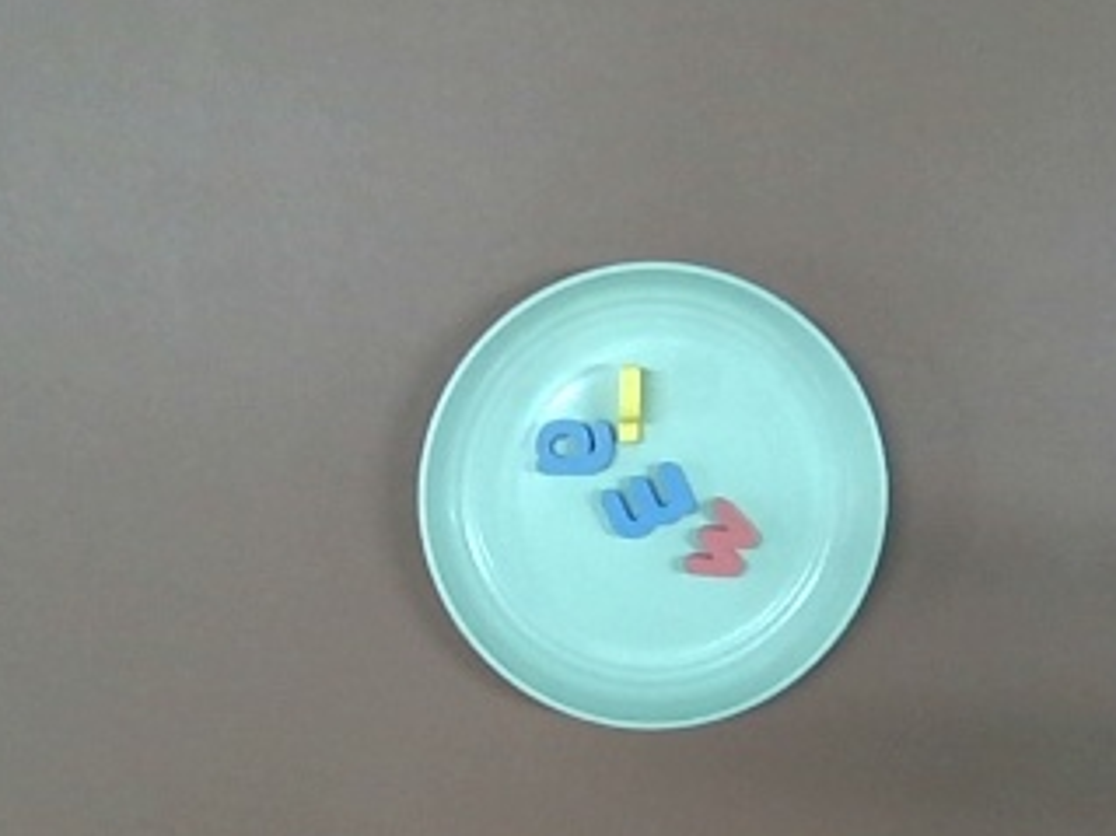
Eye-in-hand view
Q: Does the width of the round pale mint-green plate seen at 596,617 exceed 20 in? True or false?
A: False
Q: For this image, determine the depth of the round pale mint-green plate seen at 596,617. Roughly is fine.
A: Roughly 60 cm
